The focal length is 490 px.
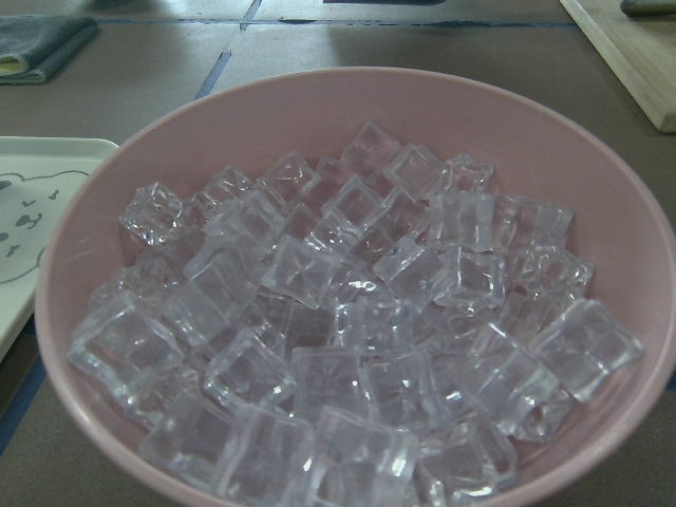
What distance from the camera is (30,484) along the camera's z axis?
0.658 feet

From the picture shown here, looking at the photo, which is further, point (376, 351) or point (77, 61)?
point (77, 61)

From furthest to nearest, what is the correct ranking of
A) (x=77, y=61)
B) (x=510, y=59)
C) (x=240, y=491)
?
(x=77, y=61) → (x=510, y=59) → (x=240, y=491)

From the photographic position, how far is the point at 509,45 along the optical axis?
0.460 meters

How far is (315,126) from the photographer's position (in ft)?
0.807

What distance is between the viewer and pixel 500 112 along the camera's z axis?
21.9 cm

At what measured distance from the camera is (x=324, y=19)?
1.706 ft

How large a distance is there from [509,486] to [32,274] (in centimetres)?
27.6

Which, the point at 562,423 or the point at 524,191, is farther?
the point at 524,191

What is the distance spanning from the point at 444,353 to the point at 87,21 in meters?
0.528

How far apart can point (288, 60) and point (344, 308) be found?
13.28 inches

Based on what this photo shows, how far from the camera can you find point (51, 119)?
402 mm

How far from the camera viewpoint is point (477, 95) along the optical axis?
223mm

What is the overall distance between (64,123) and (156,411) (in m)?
0.346

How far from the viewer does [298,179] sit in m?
0.241

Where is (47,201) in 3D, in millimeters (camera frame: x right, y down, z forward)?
(-194, -37, 327)

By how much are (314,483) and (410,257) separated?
0.354 ft

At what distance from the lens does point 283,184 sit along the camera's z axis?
23.7 cm

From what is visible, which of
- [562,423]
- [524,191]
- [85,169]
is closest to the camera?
[562,423]

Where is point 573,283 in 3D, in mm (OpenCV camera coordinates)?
(87, 10, 182)

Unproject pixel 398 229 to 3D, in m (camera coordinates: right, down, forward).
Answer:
(0.028, -0.012, 0.227)

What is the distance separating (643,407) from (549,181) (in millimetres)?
116
